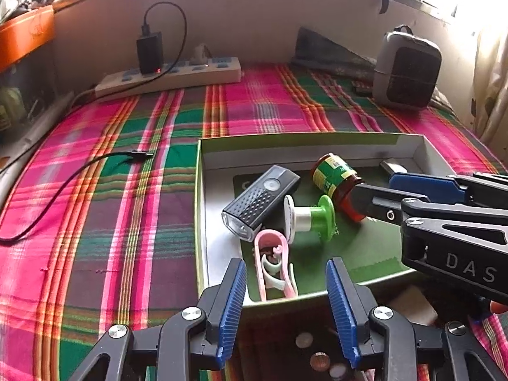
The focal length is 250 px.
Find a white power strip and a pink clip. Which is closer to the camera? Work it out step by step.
White power strip: at (219, 70), depth ≈ 35.8 cm
Pink clip: at (274, 239), depth ≈ 16.6 cm
Depths: 16.6 < 35.8
Closer: pink clip
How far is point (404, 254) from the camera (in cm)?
8.9
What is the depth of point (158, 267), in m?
0.158
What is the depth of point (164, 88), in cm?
34.8
